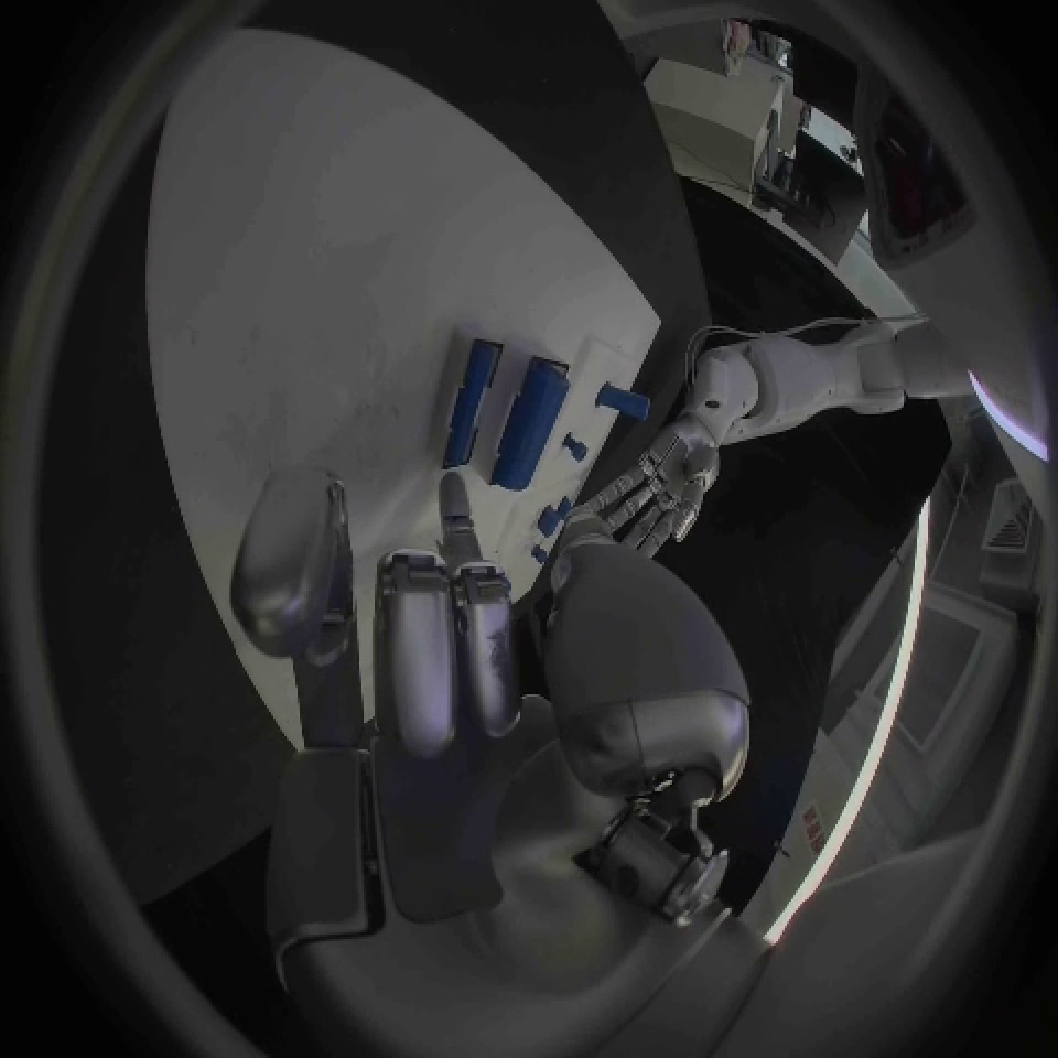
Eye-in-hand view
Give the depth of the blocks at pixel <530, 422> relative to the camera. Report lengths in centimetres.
17.9
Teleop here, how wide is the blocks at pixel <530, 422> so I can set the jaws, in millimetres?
26
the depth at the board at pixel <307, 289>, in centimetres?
7.5
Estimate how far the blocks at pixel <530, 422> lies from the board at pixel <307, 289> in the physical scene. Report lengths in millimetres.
133
